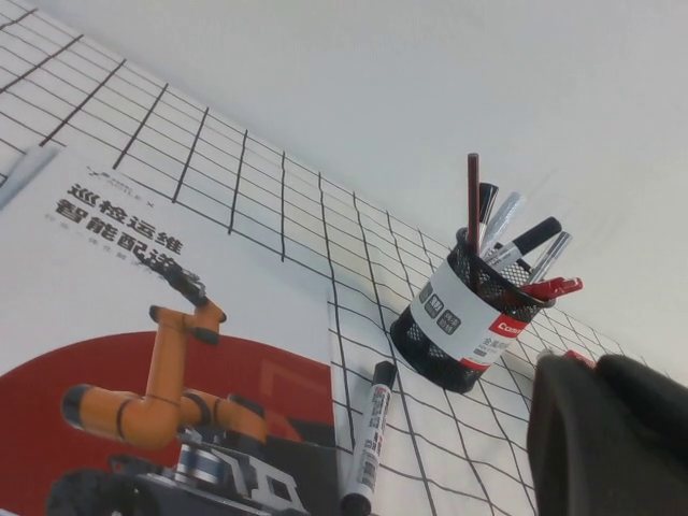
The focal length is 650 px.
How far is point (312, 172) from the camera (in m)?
0.756
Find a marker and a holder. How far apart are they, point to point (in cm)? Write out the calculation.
Marker: pixel (357, 500), depth ≈ 32.2 cm
Holder: pixel (453, 330), depth ≈ 48.1 cm
Gap in the image plane ≈ 10.2 cm
Depth gap = 48.1 − 32.2 = 15.9 cm
Distance = √(gap in the image plane² + depth gap²) = √(10.2² + 15.9²) = 18.9 cm
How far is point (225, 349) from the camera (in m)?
0.373
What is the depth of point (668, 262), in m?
0.855
